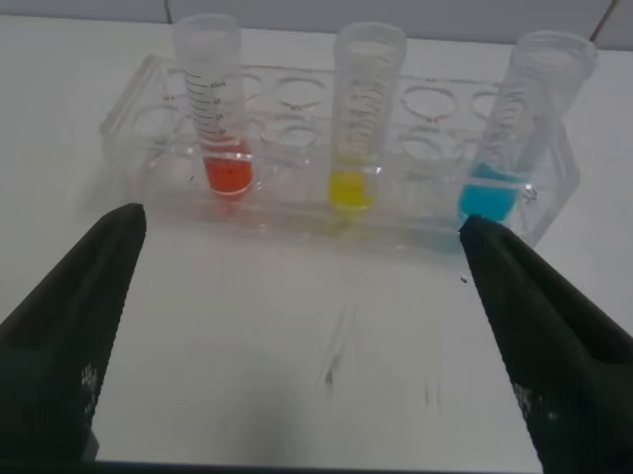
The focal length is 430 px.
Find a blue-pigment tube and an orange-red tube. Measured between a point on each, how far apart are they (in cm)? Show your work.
Blue-pigment tube: pixel (514, 132), depth ≈ 19.7 cm
Orange-red tube: pixel (218, 112), depth ≈ 21.3 cm
Difference in the image plane ≈ 14.0 cm
Depth difference = 21.3 − 19.7 = 1.6 cm
Straight-line distance = √(difference in the image plane² + depth difference²) = √(14.0² + 1.6²) = 14.1 cm
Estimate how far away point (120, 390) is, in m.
0.22
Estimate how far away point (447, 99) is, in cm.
35.2
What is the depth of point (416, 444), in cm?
19.9
